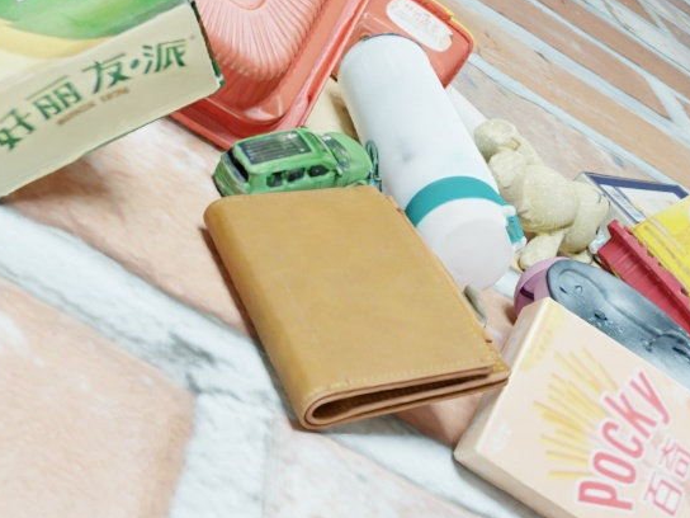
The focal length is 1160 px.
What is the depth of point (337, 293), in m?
0.526
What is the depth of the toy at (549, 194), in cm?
77.7
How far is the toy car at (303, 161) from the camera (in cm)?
62.8
